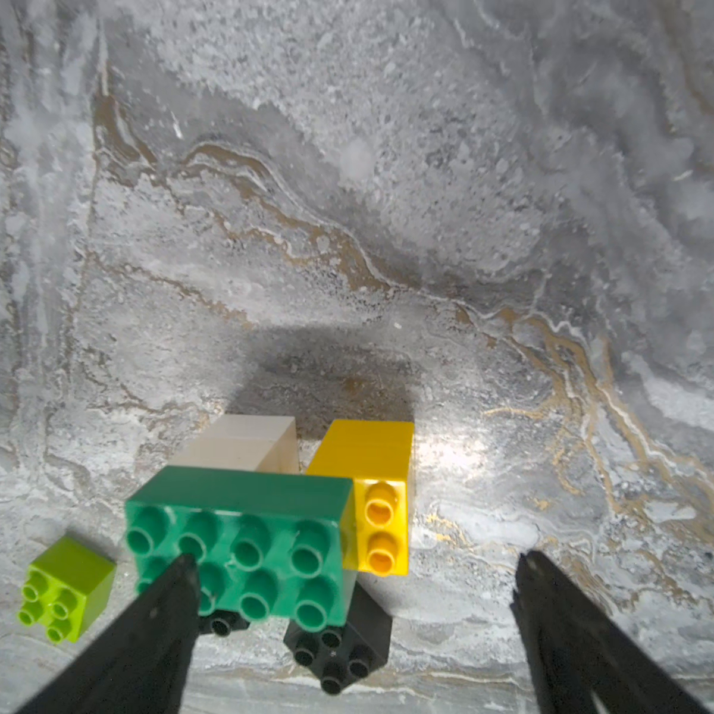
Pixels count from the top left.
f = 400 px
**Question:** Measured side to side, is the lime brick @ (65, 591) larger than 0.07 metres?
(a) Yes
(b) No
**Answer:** b

